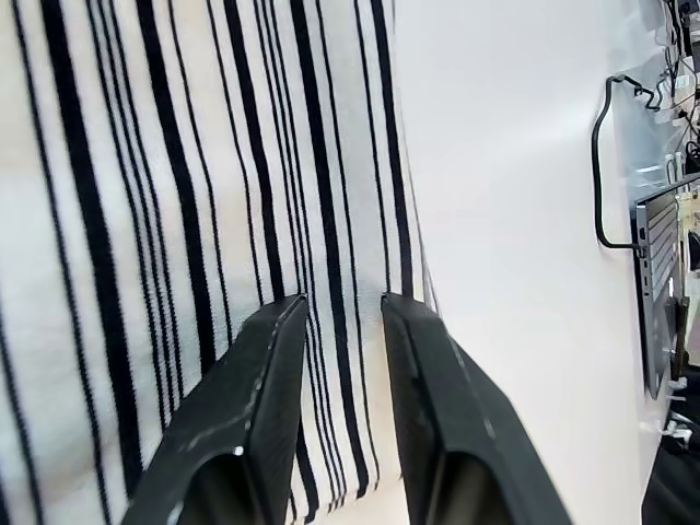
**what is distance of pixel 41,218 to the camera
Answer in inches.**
Approximately 2.5 inches.

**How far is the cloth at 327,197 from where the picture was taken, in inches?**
The camera is 4.2 inches from the cloth at 327,197.

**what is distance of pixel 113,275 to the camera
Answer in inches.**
2.9 inches, roughly.

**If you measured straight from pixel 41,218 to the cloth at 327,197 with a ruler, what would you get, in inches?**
~2.7 inches

